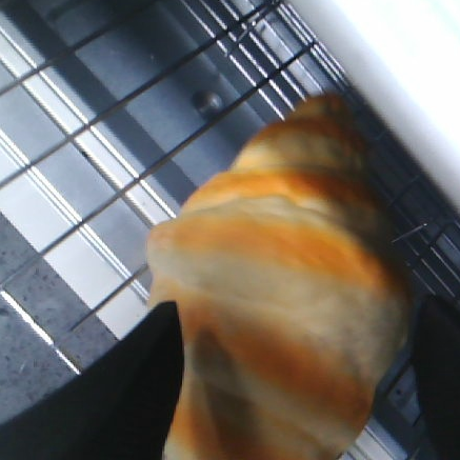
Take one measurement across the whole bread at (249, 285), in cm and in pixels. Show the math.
True size: about 6.6 cm
Endpoints: (151, 296), (402, 269)
Apparent size = sqrt((402 - 151)^2 + (296 - 269)^2) = 252 px
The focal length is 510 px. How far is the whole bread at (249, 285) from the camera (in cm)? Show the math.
Depth = focal length * true size / apparent size = 510 * 6.6 / 252 = 13.4 cm
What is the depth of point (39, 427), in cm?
6.9
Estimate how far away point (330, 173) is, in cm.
15.0
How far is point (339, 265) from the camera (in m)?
0.13
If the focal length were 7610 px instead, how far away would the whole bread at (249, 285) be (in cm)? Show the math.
Depth = focal length * true size / apparent size = 7610 * 6.6 / 252 = 199.3 cm
